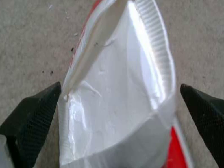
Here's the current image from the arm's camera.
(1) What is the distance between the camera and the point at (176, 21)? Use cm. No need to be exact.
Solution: 19 centimetres or so.
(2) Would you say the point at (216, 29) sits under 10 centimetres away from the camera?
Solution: no
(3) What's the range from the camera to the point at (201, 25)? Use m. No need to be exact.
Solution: Somewhere near 0.19 metres.
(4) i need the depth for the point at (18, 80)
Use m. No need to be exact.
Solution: That's 0.12 metres.
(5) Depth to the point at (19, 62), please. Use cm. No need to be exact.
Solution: Approximately 12 centimetres.
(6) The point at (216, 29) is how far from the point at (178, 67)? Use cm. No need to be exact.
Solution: About 10 centimetres apart.
